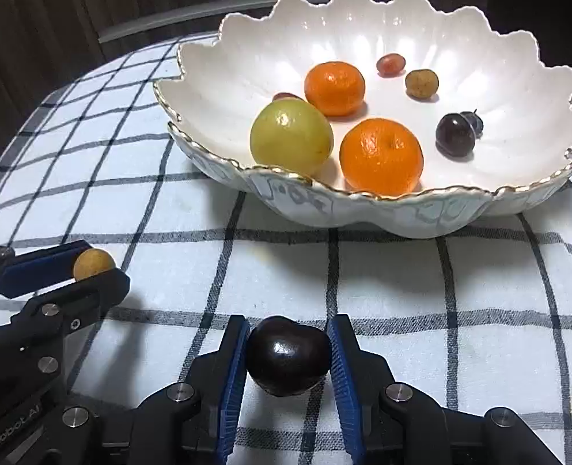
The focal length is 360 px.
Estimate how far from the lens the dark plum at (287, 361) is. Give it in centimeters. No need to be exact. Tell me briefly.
10 cm or so.
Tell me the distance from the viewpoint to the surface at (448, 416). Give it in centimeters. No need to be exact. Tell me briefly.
Looks like 7 cm.
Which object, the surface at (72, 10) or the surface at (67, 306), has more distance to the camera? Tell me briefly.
The surface at (72, 10) is the more distant one.
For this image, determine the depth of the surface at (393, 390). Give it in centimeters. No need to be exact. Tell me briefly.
Depth: 7 cm.
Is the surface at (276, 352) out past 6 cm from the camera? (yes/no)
Yes.
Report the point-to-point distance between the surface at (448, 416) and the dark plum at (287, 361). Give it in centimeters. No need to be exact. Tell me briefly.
Just about 5 cm.
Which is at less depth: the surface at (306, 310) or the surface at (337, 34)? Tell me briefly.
the surface at (306, 310)
